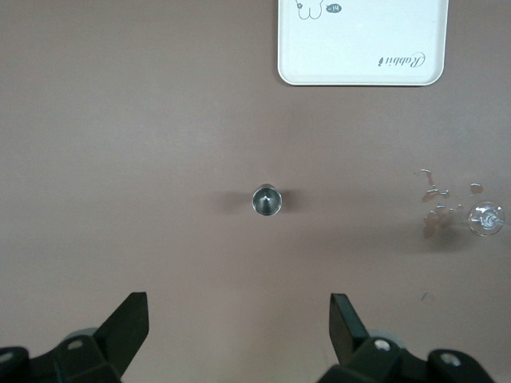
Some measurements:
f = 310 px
Next target the metal cup located at (267, 199): what gripper-frame move gets the fingertips there? Round it.
Answer:
3 cm to the right, 2 cm up and 38 cm forward to reach the metal cup located at (267, 199).
